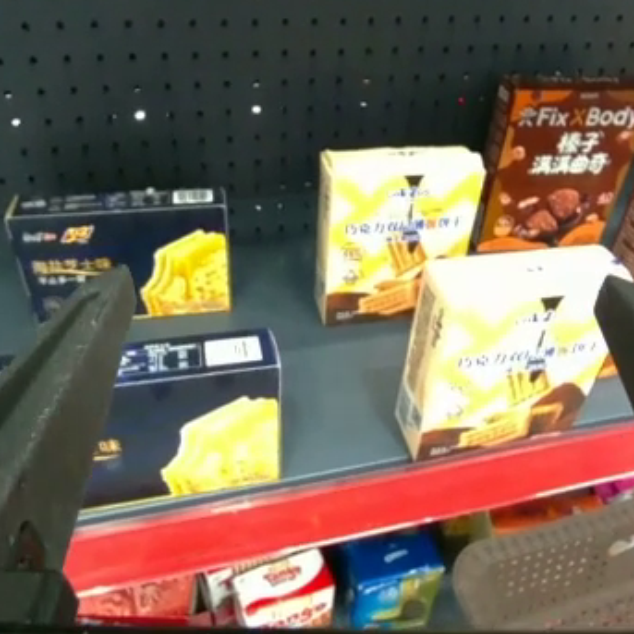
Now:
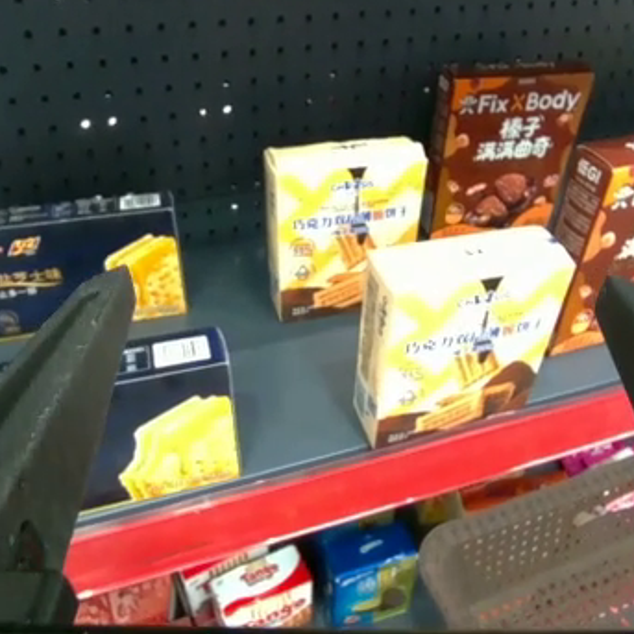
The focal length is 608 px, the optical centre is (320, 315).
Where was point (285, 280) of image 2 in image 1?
[332, 283]
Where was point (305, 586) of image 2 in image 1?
[327, 591]
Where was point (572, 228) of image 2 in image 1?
[632, 249]
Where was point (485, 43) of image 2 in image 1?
[547, 55]
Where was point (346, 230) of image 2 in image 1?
[398, 237]
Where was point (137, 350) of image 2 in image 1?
[189, 347]
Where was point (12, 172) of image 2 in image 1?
[67, 160]
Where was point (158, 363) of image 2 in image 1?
[209, 361]
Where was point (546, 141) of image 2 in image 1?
[603, 157]
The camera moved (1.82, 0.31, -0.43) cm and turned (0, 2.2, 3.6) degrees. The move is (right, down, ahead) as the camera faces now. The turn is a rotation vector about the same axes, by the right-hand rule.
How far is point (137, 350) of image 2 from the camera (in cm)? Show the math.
Same point in image 1: (189, 347)
Lens distortion: small
Without the rotation = (189, 347) rotated by (0, -2.2, -3.6) degrees = (167, 356)
Shift in x = 167 − 137 = 30 px
Pixels from centre = 167 − 320 = -153 px
Depth = (focal length × move right − pixels from centre × move ahead) / shift = (608 × 1.82 − (-153) × (-0.43)) / 30 = (1106.56 − 65.79) / 30 = 1040.77 / 30 = 34.7 cm
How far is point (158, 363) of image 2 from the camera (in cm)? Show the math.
Same point in image 1: (209, 361)
Lens distortion: small
Without the rotation = (209, 361) rotated by (0, -2.2, -3.6) degrees = (188, 369)
Shift in x = 188 − 158 = 30 px
Pixels from centre = 188 − 320 = -132 px
Depth = (focal length × move right − pixels from centre × move ahead) / shift = (608 × 1.82 − (-132) × (-0.43)) / 30 = (1106.56 − 56.76) / 30 = 1049.8 / 30 = 35.0 cm
